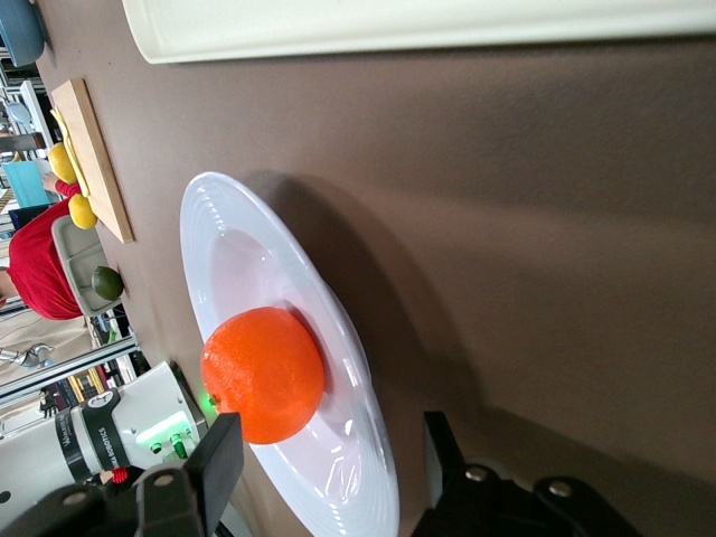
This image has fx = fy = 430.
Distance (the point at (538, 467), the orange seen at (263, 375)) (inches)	5
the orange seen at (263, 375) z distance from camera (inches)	8
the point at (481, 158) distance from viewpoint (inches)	5
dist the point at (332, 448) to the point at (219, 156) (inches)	8
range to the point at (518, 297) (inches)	5
